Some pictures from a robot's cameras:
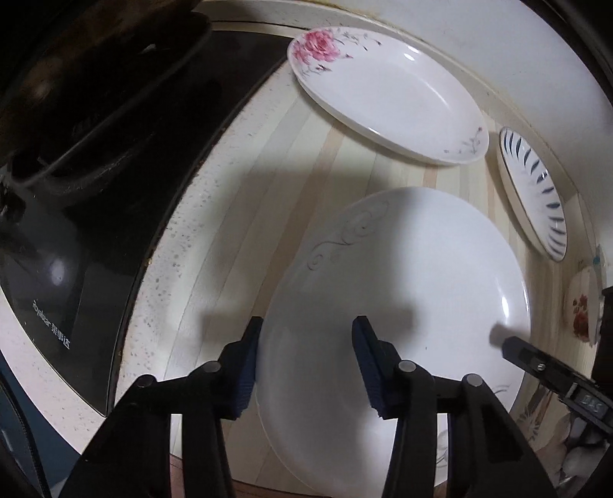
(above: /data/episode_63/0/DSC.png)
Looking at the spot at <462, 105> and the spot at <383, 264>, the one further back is the spot at <462, 105>.
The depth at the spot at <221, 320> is 0.13 meters.
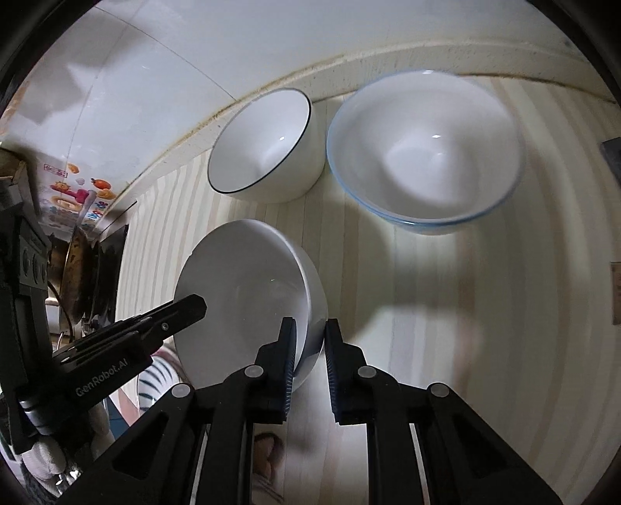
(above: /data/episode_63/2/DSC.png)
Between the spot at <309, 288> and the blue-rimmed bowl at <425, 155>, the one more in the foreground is the spot at <309, 288>.
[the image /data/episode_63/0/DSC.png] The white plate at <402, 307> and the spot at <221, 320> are 0.11 meters apart.
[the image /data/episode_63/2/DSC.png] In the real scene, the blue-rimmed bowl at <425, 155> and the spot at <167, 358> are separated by 0.31 meters, point to point.
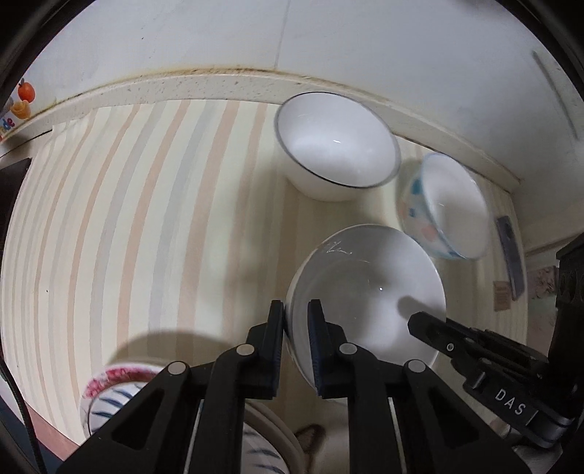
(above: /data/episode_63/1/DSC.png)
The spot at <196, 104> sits 0.23 meters from the camera.
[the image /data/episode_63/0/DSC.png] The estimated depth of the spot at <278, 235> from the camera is 0.14 meters.
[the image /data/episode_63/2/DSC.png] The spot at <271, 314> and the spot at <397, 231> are 0.11 meters apart.
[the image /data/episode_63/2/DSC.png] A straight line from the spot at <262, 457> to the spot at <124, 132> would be 0.48 meters long.
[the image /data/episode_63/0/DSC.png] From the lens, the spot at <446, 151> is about 0.17 meters away.
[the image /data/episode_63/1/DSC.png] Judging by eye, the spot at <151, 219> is 0.19 meters from the camera.
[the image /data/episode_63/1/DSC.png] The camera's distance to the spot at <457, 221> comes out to 0.24 meters.
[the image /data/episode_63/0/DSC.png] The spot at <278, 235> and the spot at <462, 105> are 0.27 meters apart.
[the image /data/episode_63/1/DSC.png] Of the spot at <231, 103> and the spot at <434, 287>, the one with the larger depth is the spot at <231, 103>.
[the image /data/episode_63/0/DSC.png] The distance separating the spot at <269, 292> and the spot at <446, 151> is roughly 0.19 meters.
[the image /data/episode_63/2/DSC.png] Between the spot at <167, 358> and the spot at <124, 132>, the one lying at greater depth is the spot at <124, 132>.
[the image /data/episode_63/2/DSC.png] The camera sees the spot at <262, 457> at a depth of 0.18 meters.
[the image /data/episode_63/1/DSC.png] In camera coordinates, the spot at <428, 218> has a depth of 0.19 meters.
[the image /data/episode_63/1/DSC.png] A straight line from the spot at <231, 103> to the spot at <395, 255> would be 0.27 meters long.
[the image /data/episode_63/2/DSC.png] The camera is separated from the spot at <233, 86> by 0.22 meters.
